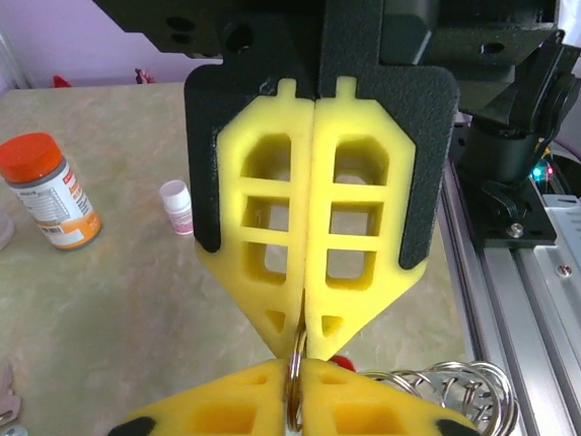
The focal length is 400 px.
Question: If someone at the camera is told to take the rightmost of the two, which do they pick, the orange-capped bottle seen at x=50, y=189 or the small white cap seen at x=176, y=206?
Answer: The small white cap.

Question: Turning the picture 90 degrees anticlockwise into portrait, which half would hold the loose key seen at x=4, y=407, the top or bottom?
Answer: Bottom.

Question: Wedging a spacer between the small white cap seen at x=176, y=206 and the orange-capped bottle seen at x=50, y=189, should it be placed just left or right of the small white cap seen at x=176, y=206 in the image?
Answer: Left.

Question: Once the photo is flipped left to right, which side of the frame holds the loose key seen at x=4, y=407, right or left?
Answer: Right.

